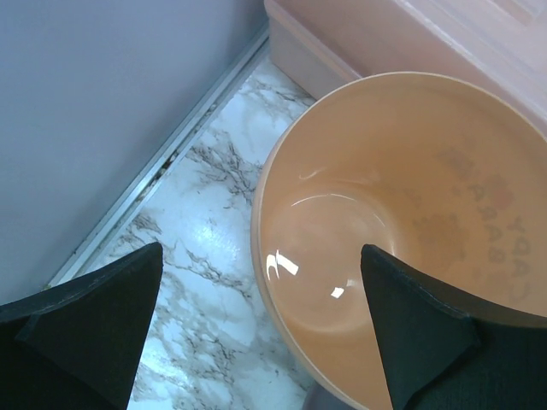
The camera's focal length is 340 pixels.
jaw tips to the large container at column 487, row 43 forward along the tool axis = 0.233m.
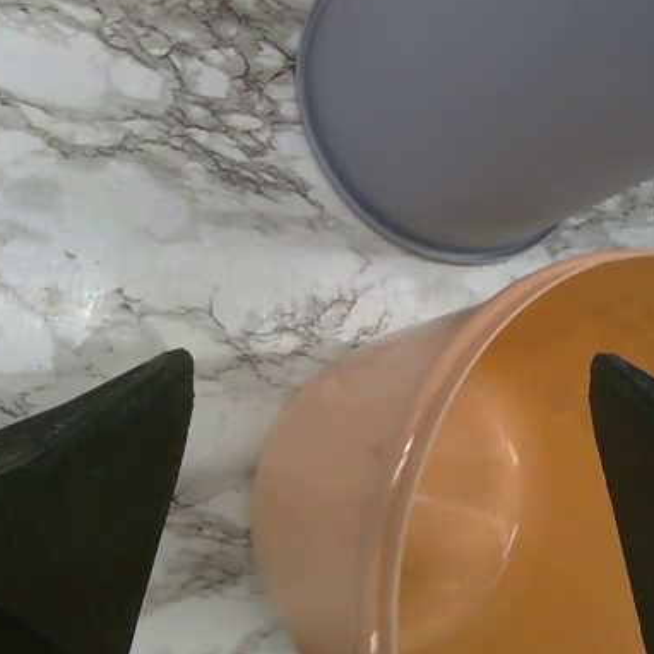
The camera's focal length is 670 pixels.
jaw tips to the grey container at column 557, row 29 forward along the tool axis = 0.171m.
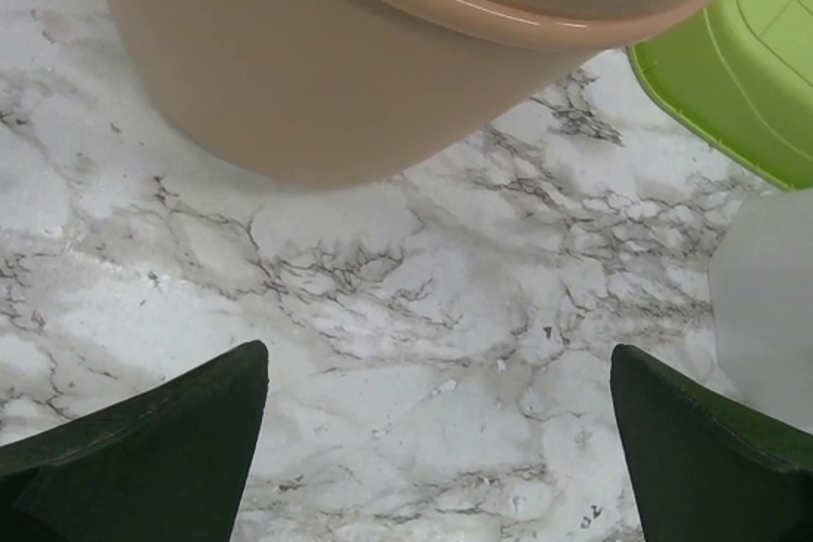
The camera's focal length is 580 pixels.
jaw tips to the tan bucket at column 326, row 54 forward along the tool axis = 0.086m.
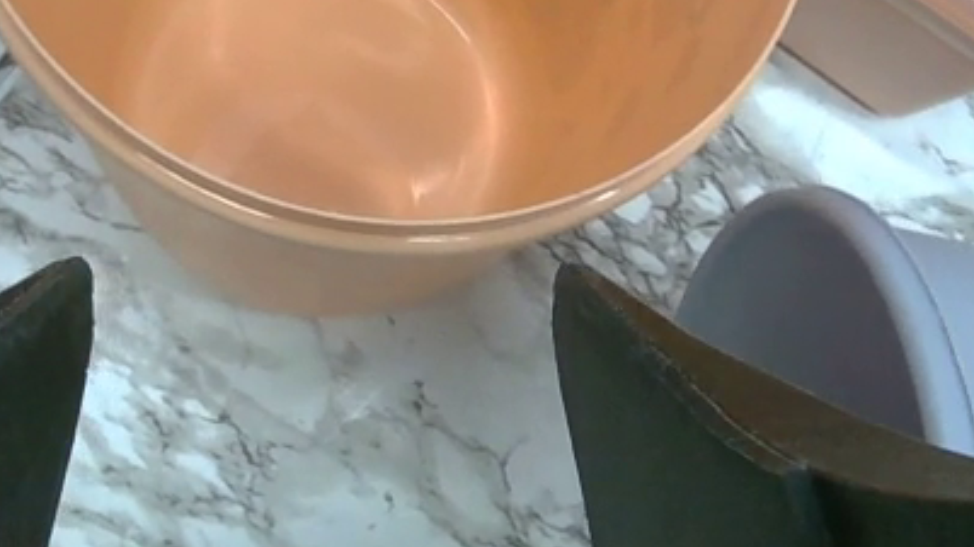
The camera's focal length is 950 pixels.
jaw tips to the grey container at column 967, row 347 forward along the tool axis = 0.039m.
